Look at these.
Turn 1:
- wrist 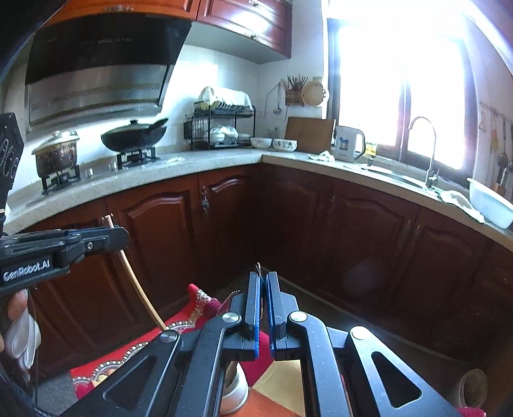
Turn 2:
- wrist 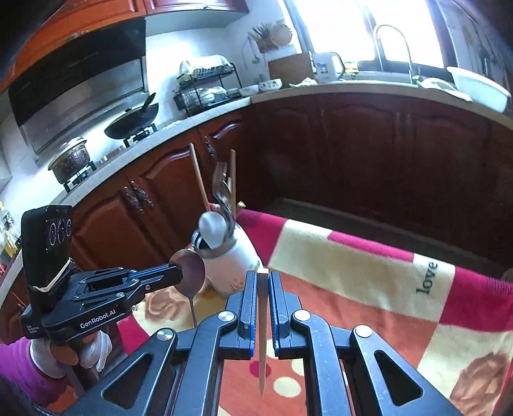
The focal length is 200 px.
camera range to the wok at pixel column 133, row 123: 70.9 centimetres
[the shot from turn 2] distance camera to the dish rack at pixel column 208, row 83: 124.7 centimetres
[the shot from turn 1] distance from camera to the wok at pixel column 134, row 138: 63.3 centimetres
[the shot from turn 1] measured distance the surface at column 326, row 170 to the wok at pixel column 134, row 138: 82.3 centimetres
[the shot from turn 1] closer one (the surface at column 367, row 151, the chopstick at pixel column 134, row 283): the chopstick at pixel column 134, row 283
